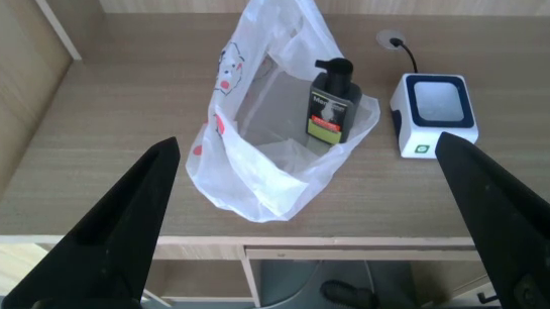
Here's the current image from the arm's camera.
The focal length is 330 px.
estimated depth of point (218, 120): 39.0 cm.
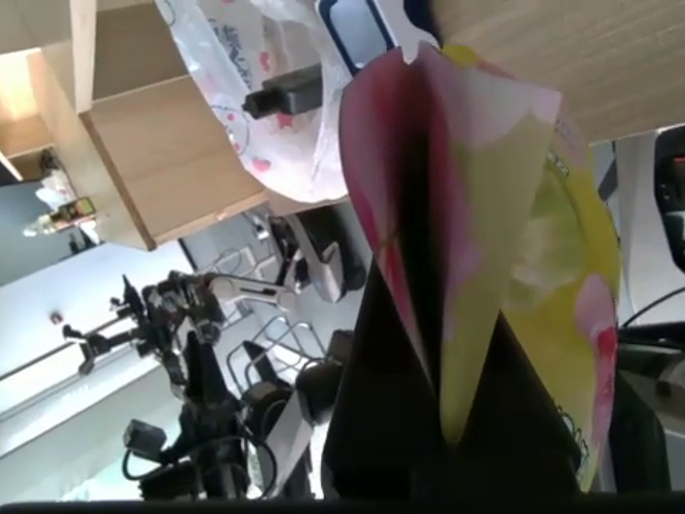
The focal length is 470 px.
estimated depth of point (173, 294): 239.1 cm.
